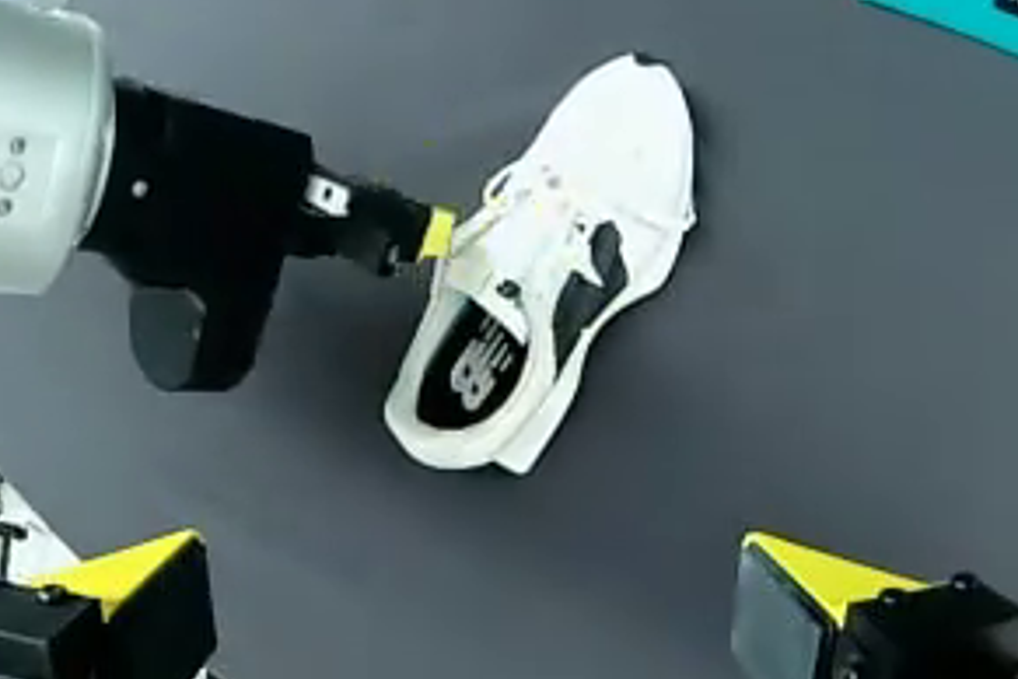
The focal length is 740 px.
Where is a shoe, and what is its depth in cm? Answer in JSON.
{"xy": [575, 239], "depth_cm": 41.8}
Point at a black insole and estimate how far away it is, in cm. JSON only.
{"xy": [474, 372], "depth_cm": 46.0}
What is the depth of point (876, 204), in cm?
42.6
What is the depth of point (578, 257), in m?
0.419
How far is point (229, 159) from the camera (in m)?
0.240
